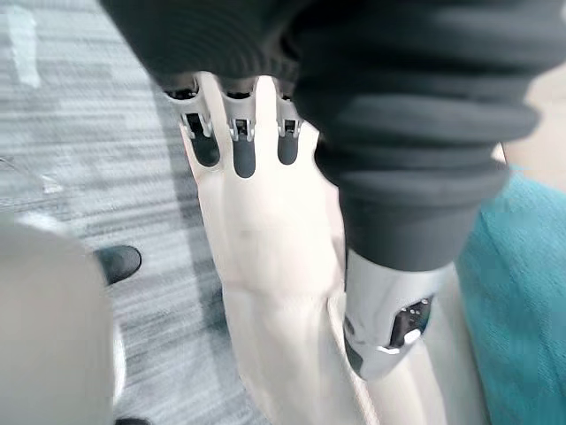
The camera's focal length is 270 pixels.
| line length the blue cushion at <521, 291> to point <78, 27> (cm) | 85.0 |
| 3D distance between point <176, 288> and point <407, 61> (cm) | 62.0 |
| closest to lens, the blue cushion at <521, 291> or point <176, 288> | blue cushion at <521, 291> |
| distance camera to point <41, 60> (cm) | 53.1 |
